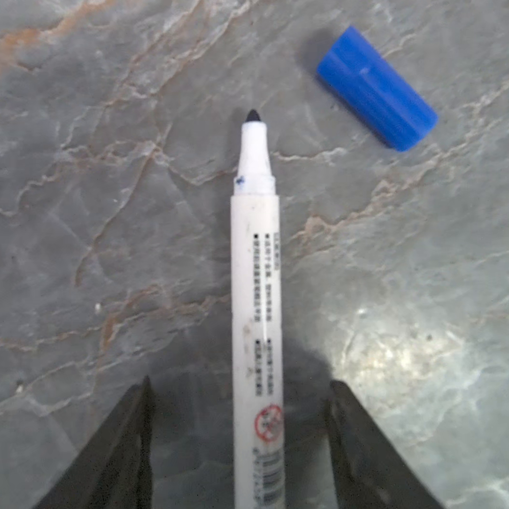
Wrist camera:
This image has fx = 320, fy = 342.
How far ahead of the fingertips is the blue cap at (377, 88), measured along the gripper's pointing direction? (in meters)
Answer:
0.031m
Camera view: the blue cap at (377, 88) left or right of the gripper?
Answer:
Right
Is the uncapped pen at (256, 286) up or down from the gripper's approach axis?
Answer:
Up
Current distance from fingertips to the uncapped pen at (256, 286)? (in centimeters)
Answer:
3.6cm
